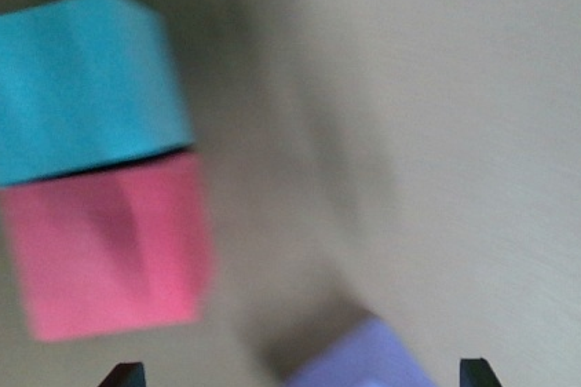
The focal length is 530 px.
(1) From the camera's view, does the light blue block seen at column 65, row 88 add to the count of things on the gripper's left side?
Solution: yes
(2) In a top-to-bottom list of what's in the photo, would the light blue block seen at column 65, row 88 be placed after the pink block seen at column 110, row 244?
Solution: no
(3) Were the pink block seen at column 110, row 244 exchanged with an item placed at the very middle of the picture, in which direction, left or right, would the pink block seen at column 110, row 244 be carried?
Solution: right
